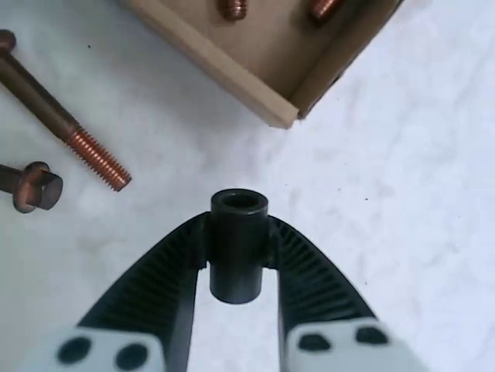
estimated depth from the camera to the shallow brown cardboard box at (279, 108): 0.101 metres.
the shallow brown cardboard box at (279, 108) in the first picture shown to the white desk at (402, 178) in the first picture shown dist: 0.082 metres.
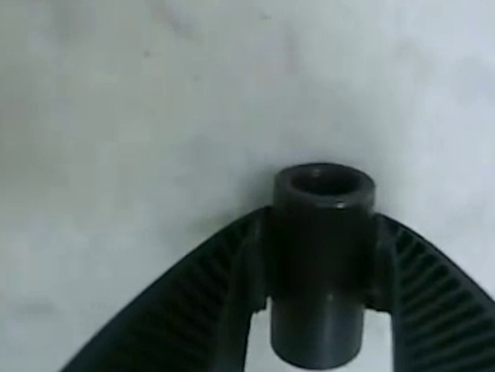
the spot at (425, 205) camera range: 0.130 metres.
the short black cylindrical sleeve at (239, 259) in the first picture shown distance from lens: 0.113 metres.
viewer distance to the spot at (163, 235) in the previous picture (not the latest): 0.151 metres.
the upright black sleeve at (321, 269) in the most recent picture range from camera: 0.119 metres.
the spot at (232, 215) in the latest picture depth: 0.137 metres.
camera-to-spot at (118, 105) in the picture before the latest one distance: 0.143 metres.
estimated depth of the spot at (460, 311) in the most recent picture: 0.099 metres.
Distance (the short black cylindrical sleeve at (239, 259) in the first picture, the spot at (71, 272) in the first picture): 0.084 metres.
